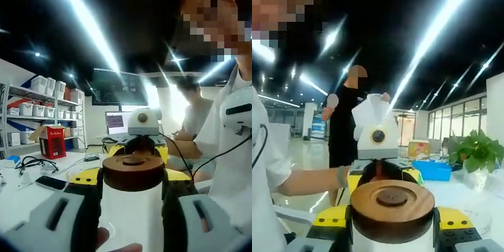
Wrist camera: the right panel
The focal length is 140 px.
In this image, the depth of the potted plant at pixel [478, 154] is roughly 0.6 m.
Depth-wise, the spot at pixel [318, 67] exceeds the spot at pixel [384, 230] by 3.9 m.
The spot at pixel [466, 65] has a depth from the camera of 2.9 m.
Of the spot at pixel [363, 58] and the wooden lid at pixel [393, 209], the one sitting further away is the spot at pixel [363, 58].
Going straight from the potted plant at pixel [478, 154] to the spot at pixel [363, 58] covers 3.6 m.
The distance from the camera to the spot at pixel [449, 79] comes out to 3.8 m.
